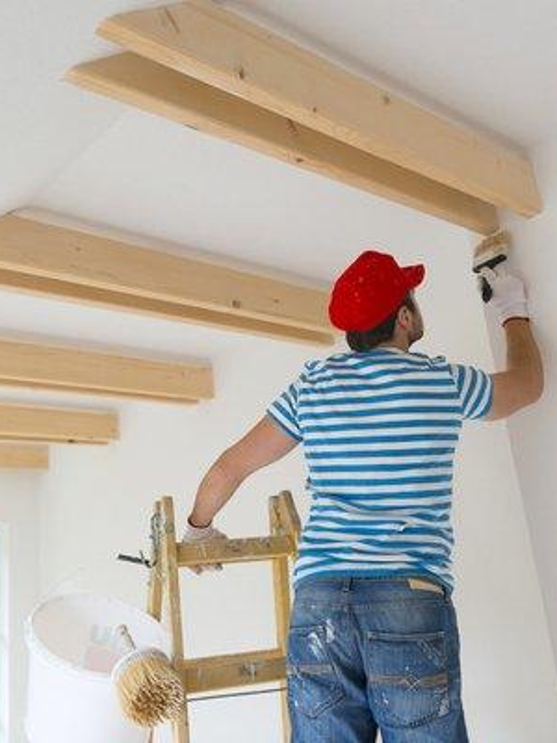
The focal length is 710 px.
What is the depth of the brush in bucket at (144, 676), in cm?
139.9
